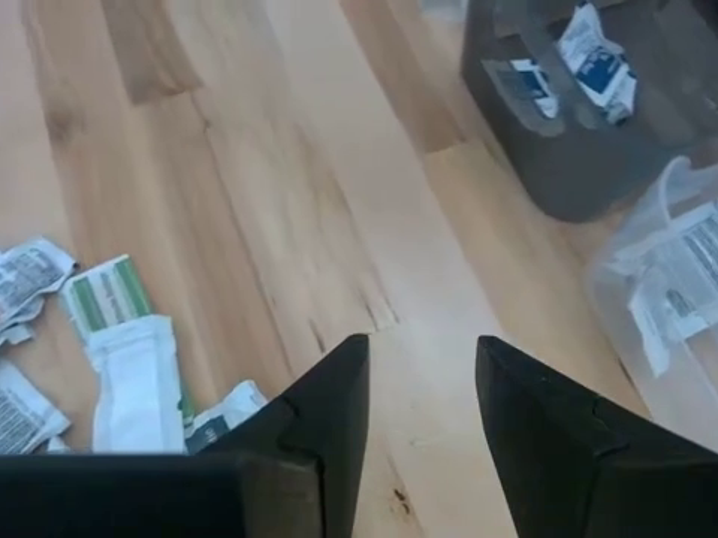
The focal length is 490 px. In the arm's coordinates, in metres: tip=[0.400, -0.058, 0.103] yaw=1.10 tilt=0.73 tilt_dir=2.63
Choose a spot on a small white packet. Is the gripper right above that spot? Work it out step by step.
Small white packet: pixel (132, 350)
Spot straight below the gripper: (391, 406)
Error right in the picture ≈ -0.115 m
Error up in the picture ≈ 0.022 m
Picture right, in the arm's axes = (cos(yaw), sin(yaw)) = (cos(1.10), sin(1.10)) = (0.454, 0.891)
Picture up, in the arm's axes = (-sin(yaw), cos(yaw)) = (-0.891, 0.454)
Move = error right × picture right + error up × picture up = -0.115 × (0.454, 0.891) + 0.022 × (-0.891, 0.454) = (-0.072, -0.092) m
Goal = tip + move = (0.400, -0.058) + (-0.072, -0.092) = (0.328, -0.150) m
Length of the move = √((-0.072)² + (-0.092)²) = 0.117 m
Lined up (within 0.02 m)? 0.117 ≥ 0.02, so no
